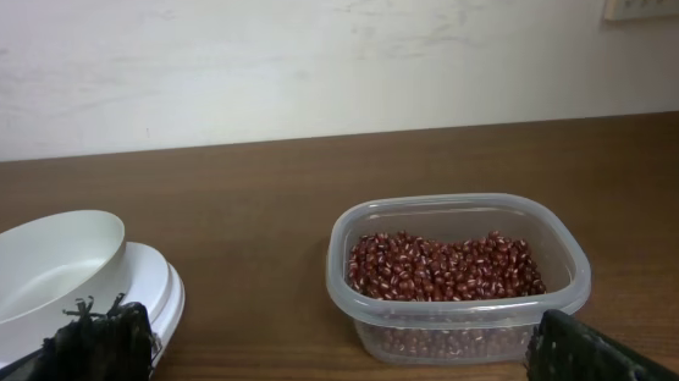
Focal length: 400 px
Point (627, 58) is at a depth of fifty-four centimetres.
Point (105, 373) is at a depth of eight centimetres.
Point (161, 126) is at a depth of sixty-three centimetres.
